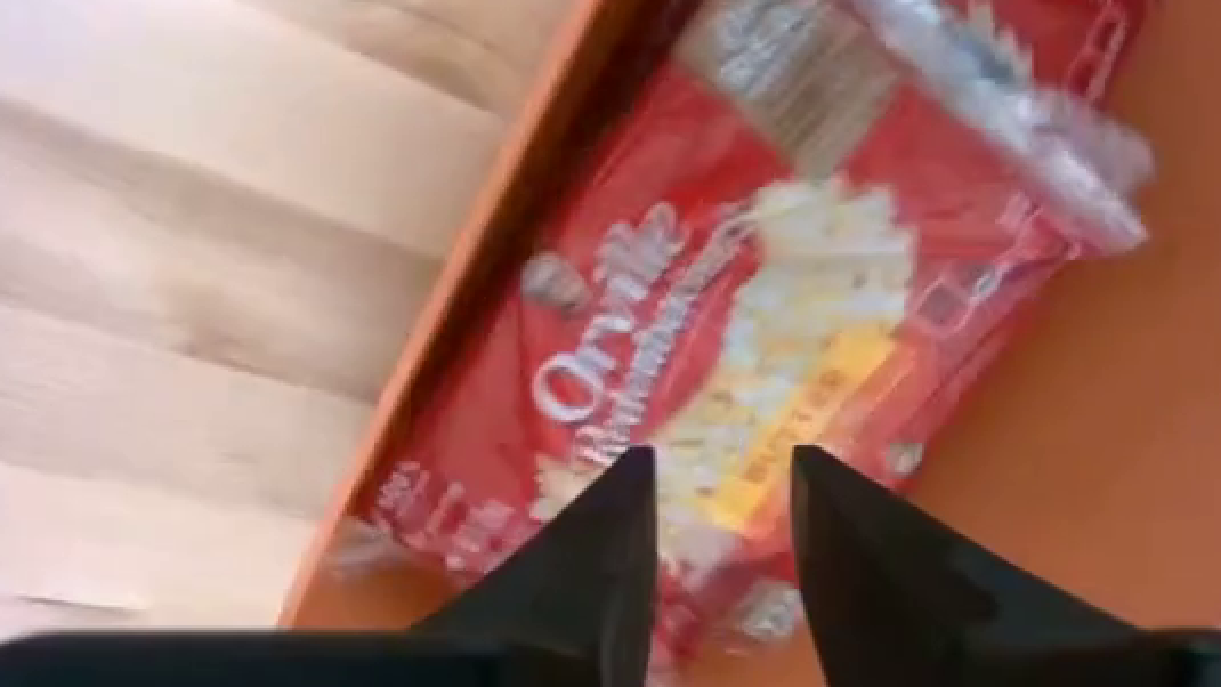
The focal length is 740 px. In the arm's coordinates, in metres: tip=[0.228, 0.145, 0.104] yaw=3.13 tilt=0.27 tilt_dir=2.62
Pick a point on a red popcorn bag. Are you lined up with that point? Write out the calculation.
Red popcorn bag: at (713, 366)
Where the gripper would land: (657, 323)
Gap right in the image: about 0.012 m
Gap up in the image: about -0.011 m
Image right, in the arm's axes = (cos(yaw), sin(yaw)) = (cos(3.13), sin(3.13)) = (-1.000, 0.012)
Image up, in the arm's axes = (-sin(yaw), cos(yaw)) = (-0.012, -1.000)
Move = gap right * image right + gap up * image up = 0.012 * (-1.000, 0.012) + (-0.011) * (-0.012, -1.000) = (-0.012, 0.011) m
Target = tip + move = (0.228, 0.145) + (-0.012, 0.011) = (0.216, 0.156) m
Distance to move = sqrt((-0.012)^2 + 0.011^2) = 0.016 m
Lined up (within 0.02 m)? 0.016 < 0.02, so yes
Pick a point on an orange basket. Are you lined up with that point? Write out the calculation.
Orange basket: at (1215, 409)
Where the gripper would land: (657, 323)
Gap right in the image: about 0.132 m
Gap up in the image: about -0.027 m
Image right, in the arm's axes = (cos(yaw), sin(yaw)) = (cos(3.13), sin(3.13)) = (-1.000, 0.012)
Image up, in the arm's axes = (-sin(yaw), cos(yaw)) = (-0.012, -1.000)
Move = gap right * image right + gap up * image up = 0.132 * (-1.000, 0.012) + (-0.027) * (-0.012, -1.000) = (-0.132, 0.029) m
Target = tip + move = (0.228, 0.145) + (-0.132, 0.029) = (0.096, 0.174) m
Distance to move = sqrt((-0.132)^2 + 0.029^2) = 0.135 m
Lined up (within 0.02 m)? 0.135 >= 0.02, so no
